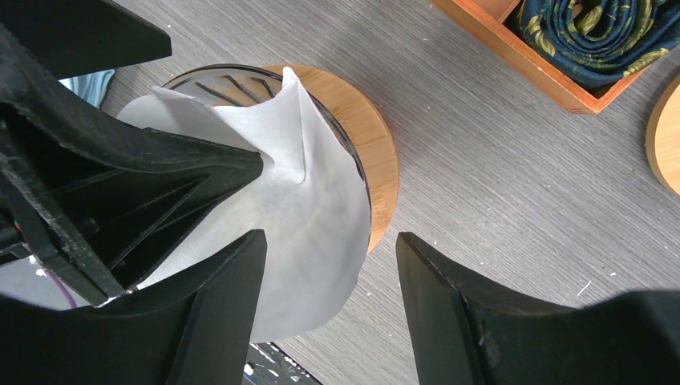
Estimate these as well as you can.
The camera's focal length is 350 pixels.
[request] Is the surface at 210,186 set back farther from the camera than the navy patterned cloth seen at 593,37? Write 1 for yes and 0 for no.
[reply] 0
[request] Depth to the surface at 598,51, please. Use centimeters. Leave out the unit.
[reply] 22.1
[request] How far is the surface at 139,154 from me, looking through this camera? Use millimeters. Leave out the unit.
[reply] 91
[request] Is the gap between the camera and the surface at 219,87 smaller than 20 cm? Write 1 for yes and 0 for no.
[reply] 1
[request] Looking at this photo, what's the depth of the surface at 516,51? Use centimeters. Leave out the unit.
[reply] 22.6
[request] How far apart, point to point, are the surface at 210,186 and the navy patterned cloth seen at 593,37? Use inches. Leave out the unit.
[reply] 10.1
